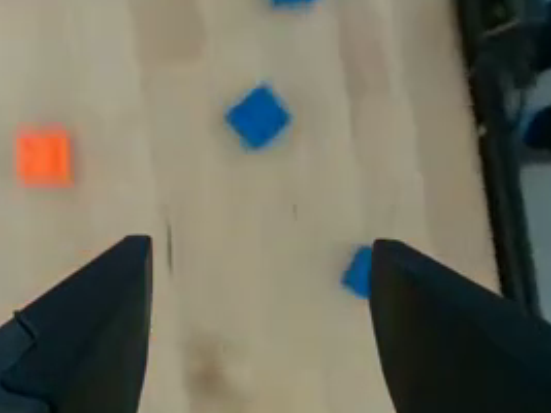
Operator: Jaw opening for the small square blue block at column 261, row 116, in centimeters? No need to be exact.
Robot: About 3 cm.
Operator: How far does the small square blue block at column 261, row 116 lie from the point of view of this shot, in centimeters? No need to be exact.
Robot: I'd estimate 44 cm.
